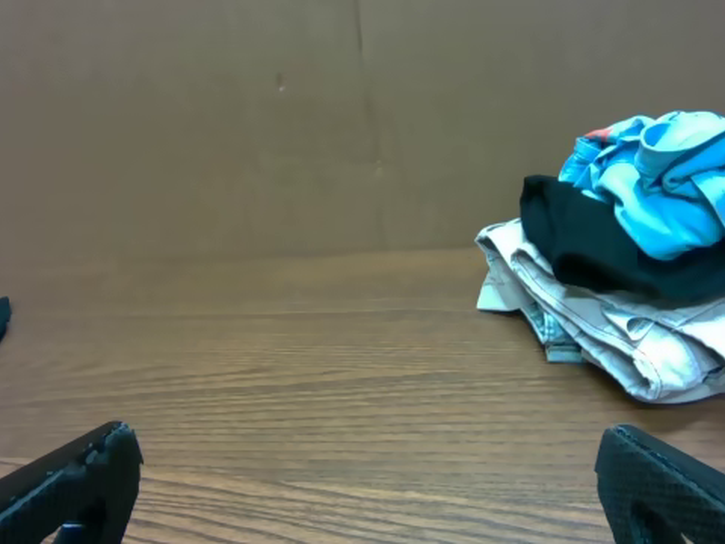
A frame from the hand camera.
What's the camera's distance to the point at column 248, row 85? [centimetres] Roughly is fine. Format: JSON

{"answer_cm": 57}

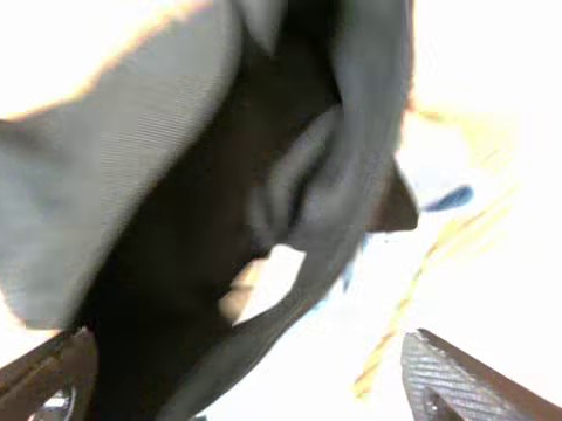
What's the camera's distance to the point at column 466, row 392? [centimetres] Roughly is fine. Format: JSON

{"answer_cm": 7}

